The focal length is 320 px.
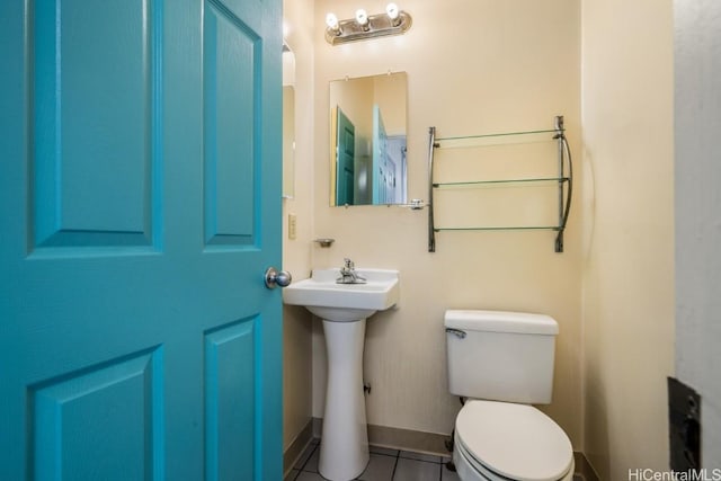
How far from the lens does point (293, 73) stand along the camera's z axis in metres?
1.57

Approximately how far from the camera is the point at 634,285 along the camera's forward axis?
106 cm

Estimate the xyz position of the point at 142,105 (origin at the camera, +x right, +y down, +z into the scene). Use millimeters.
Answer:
(-408, -253, 594)

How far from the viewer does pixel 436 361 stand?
5.33 ft

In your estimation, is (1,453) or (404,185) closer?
(1,453)

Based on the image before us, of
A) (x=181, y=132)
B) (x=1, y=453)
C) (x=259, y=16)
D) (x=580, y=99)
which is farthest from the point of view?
(x=580, y=99)

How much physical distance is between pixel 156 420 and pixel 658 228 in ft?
4.49

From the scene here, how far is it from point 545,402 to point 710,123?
140 cm

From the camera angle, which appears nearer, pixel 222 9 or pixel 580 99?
pixel 222 9

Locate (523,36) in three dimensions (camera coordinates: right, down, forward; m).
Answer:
(0.79, -0.98, 1.53)

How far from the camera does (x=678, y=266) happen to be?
319mm

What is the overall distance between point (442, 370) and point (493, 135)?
1.20 meters

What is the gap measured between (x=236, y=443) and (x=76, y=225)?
2.10 ft

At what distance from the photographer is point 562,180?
1.46 metres

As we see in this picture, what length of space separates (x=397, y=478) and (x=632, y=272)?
129cm

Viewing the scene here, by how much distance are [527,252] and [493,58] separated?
97cm

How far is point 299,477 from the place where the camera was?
1457mm

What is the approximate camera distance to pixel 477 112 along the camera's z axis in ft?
5.19

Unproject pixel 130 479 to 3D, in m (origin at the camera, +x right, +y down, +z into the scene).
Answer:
(-0.42, 0.43, 0.57)

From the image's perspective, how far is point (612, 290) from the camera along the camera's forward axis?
3.95ft

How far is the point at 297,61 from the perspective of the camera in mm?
1634

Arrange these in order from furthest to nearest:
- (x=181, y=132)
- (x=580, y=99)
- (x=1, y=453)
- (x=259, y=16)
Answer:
(x=580, y=99) → (x=259, y=16) → (x=181, y=132) → (x=1, y=453)
